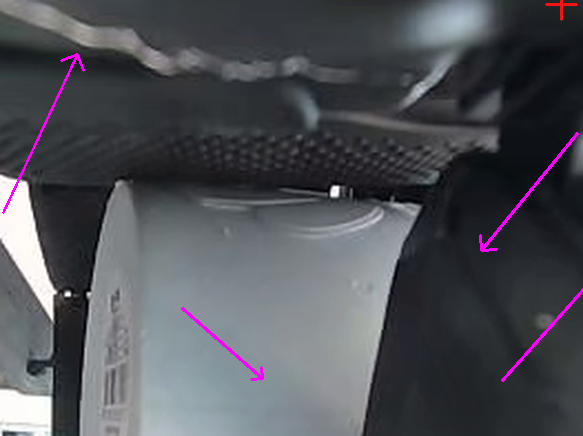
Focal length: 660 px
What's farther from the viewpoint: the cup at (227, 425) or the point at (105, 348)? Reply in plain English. I'd go with the point at (105, 348).
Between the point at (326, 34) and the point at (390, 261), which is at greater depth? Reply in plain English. the point at (390, 261)
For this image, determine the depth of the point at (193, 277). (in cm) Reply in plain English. Looks like 8.6 cm.
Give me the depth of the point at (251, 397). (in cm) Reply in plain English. 8.1 cm from the camera.
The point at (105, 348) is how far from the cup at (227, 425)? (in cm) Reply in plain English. My estimate is 3.0 cm.
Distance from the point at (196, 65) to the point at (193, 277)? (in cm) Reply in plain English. About 3.7 cm apart.
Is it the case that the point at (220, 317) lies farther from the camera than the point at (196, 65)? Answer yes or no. Yes
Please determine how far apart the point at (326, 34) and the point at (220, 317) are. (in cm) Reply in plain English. Around 4.3 cm.
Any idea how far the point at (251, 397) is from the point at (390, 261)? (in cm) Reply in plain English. Approximately 2.6 cm.
